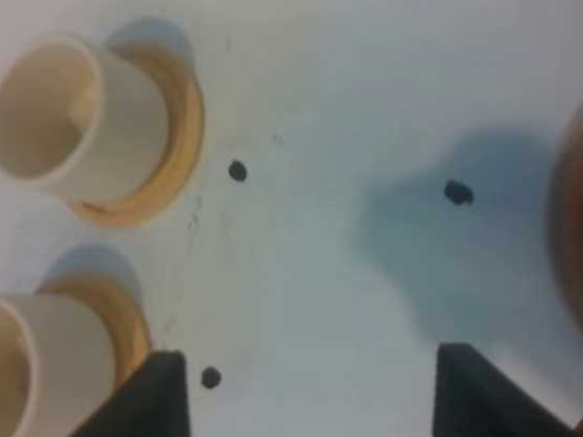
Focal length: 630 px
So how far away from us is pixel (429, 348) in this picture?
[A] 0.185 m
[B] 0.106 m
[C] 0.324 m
[A]

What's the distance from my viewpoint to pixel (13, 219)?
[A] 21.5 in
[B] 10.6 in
[B]

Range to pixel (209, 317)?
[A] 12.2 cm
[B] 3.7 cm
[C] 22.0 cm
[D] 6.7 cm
[C]

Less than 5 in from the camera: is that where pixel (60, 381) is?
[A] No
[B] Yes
[A]

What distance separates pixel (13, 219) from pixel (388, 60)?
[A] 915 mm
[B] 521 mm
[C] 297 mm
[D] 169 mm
[D]

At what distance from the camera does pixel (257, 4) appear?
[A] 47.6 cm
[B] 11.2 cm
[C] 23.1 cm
[C]

